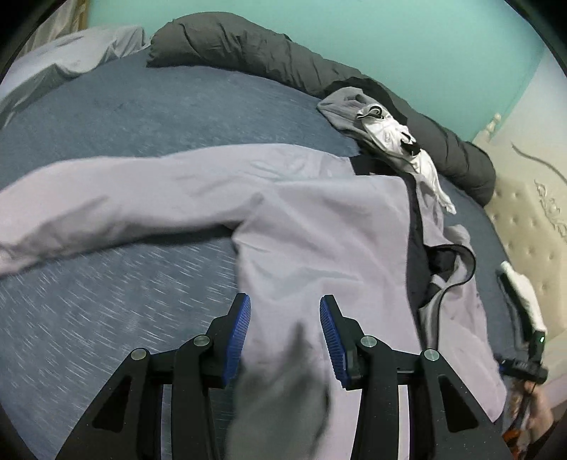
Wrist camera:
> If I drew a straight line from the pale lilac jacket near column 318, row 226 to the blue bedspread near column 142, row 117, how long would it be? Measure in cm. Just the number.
34.4
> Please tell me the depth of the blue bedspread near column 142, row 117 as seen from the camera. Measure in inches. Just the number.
10.6
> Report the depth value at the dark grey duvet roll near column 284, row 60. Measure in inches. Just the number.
20.7
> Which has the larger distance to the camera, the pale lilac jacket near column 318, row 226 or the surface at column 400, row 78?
surface at column 400, row 78
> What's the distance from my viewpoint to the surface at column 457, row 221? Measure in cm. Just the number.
56.7
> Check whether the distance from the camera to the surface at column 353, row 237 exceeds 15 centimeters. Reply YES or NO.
YES.
